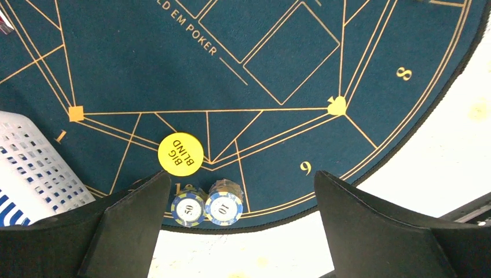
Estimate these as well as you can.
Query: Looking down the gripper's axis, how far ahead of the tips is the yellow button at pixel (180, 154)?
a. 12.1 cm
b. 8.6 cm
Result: b
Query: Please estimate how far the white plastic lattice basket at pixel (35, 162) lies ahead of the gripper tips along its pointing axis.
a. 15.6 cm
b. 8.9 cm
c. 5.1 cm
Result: c
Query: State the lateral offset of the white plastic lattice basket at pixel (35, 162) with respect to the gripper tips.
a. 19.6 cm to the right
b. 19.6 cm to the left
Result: b
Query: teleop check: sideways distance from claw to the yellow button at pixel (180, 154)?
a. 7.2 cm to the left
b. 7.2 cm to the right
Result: a
